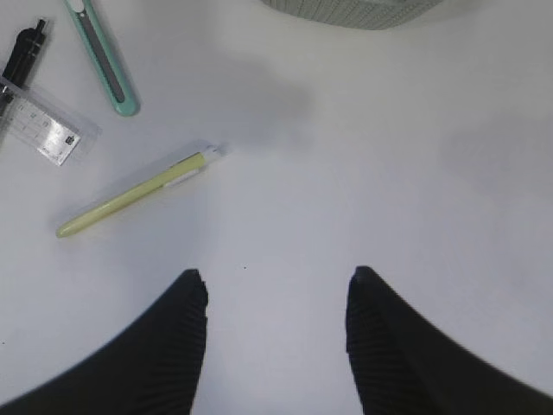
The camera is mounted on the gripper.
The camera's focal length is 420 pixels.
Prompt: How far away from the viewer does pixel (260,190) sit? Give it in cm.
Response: 32.4 centimetres

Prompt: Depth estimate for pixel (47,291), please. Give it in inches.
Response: 12.2 inches

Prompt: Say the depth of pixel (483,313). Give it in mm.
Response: 340 millimetres

